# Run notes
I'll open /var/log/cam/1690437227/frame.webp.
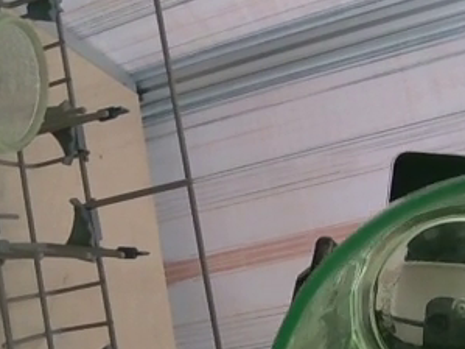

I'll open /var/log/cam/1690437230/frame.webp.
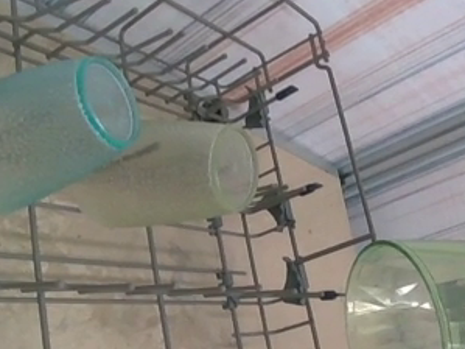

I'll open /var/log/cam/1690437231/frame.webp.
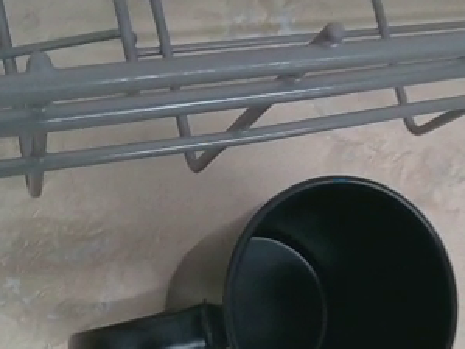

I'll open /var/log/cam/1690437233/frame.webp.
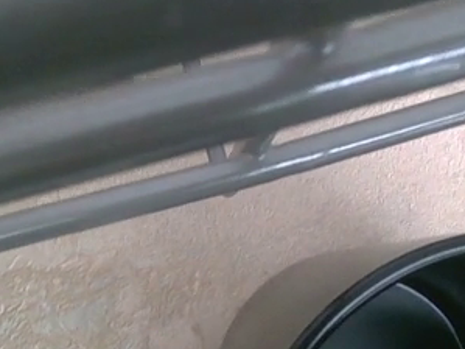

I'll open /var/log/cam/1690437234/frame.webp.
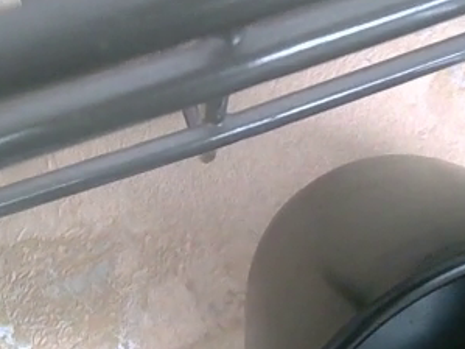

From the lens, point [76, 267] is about 19.0 cm away.
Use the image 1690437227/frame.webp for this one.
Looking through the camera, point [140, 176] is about 74.7 cm away.
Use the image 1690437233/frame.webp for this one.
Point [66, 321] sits 16.9 cm from the camera.
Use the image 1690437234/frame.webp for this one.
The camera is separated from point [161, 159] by 9.9 cm.
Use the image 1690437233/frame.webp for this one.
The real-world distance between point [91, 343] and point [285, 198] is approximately 6.9 cm.
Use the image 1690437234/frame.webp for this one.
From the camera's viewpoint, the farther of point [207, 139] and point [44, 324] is point [44, 324].
